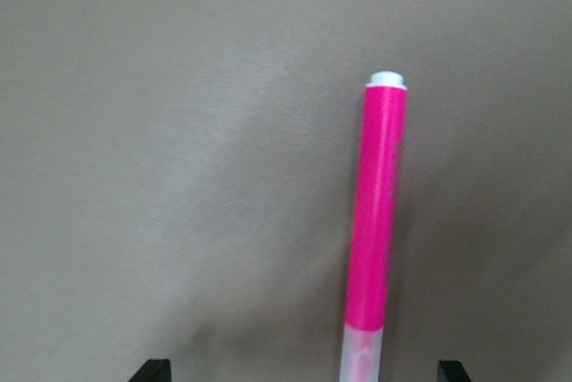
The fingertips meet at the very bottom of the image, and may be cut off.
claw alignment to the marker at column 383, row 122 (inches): right 1.1, up 3.5
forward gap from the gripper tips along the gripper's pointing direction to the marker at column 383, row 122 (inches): 0.2
